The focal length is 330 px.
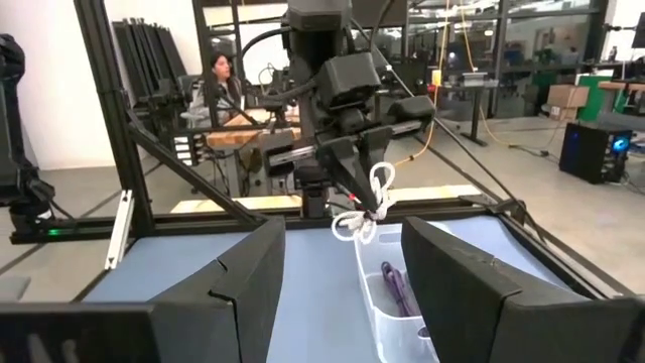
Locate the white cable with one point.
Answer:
(381, 213)

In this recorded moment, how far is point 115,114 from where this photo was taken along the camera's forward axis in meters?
0.594

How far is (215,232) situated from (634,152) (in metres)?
3.645

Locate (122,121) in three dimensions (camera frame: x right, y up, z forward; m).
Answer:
(-0.364, 0.104, 0.599)

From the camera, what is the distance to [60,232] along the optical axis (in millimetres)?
685

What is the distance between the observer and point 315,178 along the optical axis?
0.659 meters

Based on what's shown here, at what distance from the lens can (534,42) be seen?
4391 millimetres

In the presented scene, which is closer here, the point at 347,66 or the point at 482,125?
the point at 347,66

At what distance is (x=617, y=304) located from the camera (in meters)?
0.040

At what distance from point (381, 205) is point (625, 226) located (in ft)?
8.845

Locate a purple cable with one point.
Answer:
(396,285)

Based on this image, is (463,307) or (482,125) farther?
(482,125)

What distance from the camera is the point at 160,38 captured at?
4044 mm

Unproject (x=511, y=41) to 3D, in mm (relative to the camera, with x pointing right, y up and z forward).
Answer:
(2587, 1841, 4389)

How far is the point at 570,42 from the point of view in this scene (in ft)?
14.374

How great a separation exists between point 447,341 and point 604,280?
217.6cm

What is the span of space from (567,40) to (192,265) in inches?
220.27

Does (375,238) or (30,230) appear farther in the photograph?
(30,230)

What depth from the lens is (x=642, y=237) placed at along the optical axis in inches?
79.10
